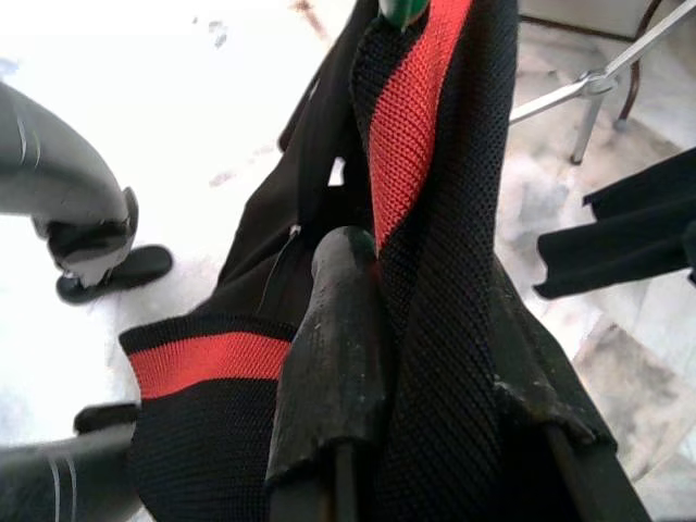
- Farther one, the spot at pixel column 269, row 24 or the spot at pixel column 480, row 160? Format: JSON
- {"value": "spot at pixel column 269, row 24"}
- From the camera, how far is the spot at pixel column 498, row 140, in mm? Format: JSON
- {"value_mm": 63}
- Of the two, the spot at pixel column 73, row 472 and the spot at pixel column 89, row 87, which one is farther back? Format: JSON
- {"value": "spot at pixel column 89, row 87"}
